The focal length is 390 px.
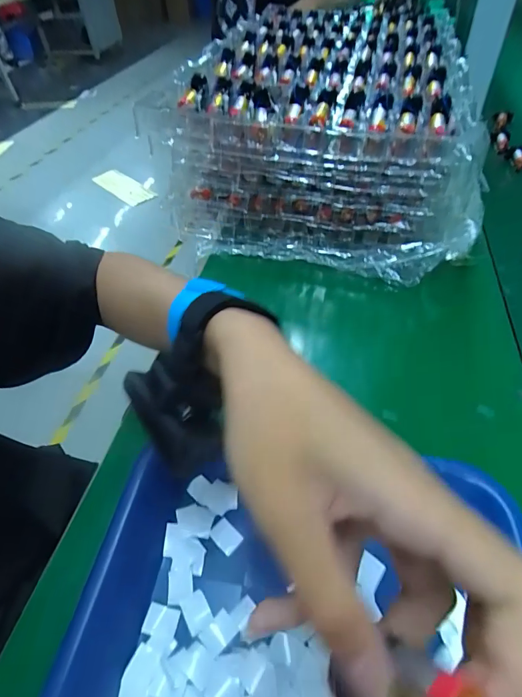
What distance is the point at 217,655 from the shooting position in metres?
0.221

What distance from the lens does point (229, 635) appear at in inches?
8.93

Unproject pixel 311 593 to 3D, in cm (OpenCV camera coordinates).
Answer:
(1.6, 7.6, 12.1)

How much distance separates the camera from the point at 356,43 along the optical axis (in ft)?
1.696

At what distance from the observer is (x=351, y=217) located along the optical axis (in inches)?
17.41

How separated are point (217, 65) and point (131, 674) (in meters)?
0.591

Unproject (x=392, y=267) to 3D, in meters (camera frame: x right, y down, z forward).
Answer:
(0.148, -0.092, 0.432)

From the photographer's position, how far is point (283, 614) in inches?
5.94

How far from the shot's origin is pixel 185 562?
0.827ft

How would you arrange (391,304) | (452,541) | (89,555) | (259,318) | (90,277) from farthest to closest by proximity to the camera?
(391,304) → (90,277) → (89,555) → (259,318) → (452,541)

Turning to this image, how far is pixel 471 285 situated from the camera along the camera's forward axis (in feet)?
1.554

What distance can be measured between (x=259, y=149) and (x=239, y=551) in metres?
0.347

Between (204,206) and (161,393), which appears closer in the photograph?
(161,393)

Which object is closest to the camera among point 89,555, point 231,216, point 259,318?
point 259,318

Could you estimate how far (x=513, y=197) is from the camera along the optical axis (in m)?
0.626

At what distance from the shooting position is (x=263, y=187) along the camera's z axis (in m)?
0.426

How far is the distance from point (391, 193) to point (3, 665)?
469mm

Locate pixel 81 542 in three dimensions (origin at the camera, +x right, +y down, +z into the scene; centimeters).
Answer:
(-12.5, 13.5, 27.0)

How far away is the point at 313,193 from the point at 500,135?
492 millimetres

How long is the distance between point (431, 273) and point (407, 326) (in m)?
0.090

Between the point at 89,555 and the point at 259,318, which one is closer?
the point at 259,318

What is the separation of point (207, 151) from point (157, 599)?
0.387 meters

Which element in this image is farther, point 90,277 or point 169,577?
point 90,277
